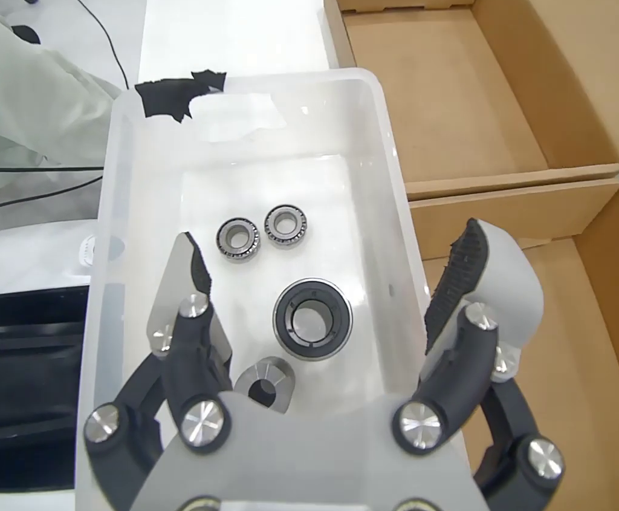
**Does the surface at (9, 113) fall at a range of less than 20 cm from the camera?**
no

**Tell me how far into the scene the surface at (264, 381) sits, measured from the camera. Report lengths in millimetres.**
Somewhere near 198 mm.

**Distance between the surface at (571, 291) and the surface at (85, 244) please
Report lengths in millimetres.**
Straight line: 677 mm.

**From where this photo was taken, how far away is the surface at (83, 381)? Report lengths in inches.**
The camera is 6.1 in from the surface at (83, 381).

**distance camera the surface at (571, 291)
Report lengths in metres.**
0.246 m or so.

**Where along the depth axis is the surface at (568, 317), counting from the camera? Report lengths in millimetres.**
Its depth is about 241 mm.

